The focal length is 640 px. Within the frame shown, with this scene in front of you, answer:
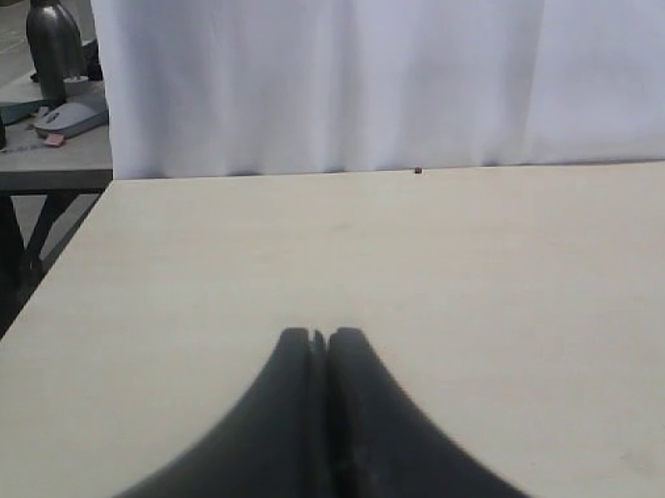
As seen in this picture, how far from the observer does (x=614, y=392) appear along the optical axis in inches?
15.35

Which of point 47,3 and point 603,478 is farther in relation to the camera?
point 47,3

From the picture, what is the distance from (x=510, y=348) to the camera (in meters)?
0.428

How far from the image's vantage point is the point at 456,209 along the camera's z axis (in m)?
0.602

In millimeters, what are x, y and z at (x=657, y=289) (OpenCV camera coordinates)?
(237, 29, 477)

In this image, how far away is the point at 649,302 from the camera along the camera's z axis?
0.465m

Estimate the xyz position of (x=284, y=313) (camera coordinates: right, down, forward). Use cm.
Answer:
(-3.5, 4.7, 47.3)

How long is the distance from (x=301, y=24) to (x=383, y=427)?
22.54 inches

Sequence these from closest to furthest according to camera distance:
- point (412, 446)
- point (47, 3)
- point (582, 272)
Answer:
point (412, 446) → point (582, 272) → point (47, 3)

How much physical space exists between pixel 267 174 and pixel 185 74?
13.0cm

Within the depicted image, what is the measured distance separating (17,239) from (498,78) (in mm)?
773

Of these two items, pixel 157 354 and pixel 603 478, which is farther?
pixel 157 354

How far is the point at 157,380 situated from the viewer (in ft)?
1.373

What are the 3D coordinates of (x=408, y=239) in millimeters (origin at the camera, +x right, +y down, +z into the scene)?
(65, -8, 556)

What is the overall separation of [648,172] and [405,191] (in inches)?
9.58

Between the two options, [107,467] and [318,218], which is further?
[318,218]

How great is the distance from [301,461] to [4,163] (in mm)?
852

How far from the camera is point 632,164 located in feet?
2.183

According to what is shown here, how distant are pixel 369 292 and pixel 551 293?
133mm

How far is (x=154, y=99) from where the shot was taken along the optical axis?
0.646 meters

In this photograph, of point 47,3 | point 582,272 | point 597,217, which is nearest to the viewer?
point 582,272

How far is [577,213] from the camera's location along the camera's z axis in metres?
0.583

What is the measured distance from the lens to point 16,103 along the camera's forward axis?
99.2cm
